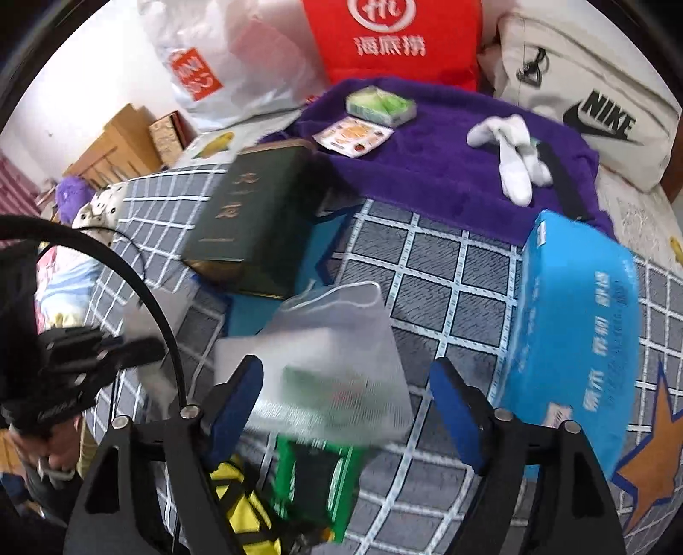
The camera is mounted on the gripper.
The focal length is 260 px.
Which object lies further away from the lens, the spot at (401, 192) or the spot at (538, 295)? Of the spot at (401, 192) and the spot at (538, 295), the one with the larger depth is the spot at (401, 192).
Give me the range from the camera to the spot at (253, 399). Seen from the camera, the spot at (253, 399) lies at a depth of 0.096 m.
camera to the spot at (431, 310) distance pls The estimated depth of the spot at (431, 310) from the camera is 0.175 m.
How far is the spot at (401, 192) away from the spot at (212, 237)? Going straight from the spot at (401, 192) to the spot at (212, 237) covers 0.147 m.
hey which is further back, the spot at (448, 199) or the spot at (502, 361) Depth comparison of the spot at (448, 199) and the spot at (502, 361): the farther is the spot at (448, 199).
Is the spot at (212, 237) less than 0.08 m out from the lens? no
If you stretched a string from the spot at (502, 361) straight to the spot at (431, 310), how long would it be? The spot at (502, 361) and the spot at (431, 310) are 0.063 m apart.
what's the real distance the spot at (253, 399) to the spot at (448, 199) The distance from the spot at (253, 399) to the spot at (448, 199) is 0.181 m.
